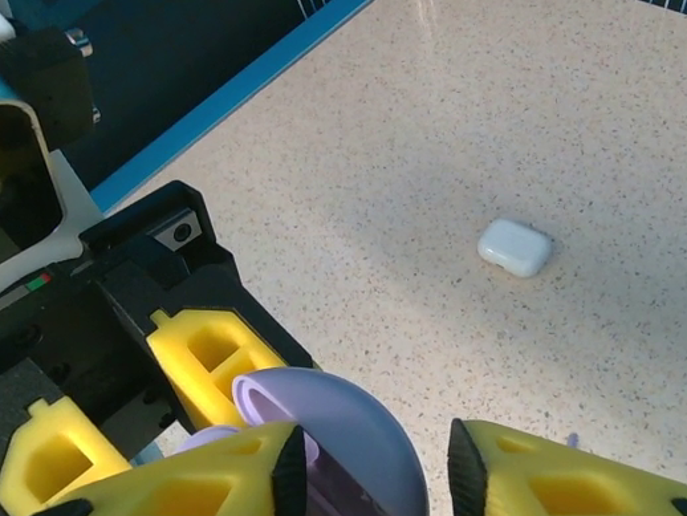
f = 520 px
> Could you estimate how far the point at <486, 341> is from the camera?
Around 0.432 meters
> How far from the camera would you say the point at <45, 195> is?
Around 0.103 meters
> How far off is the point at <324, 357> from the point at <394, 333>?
Around 0.067 meters
